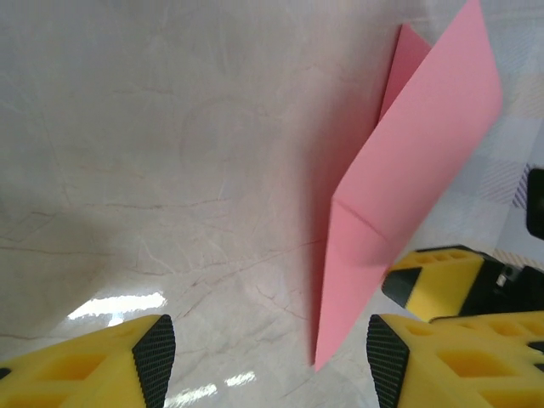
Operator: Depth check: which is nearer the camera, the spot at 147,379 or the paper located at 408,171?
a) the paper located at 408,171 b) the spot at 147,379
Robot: b
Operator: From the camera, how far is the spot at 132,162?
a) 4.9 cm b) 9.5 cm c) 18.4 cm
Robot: b
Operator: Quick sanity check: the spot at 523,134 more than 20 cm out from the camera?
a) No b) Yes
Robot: b
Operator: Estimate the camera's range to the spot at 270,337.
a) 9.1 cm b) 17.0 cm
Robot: b
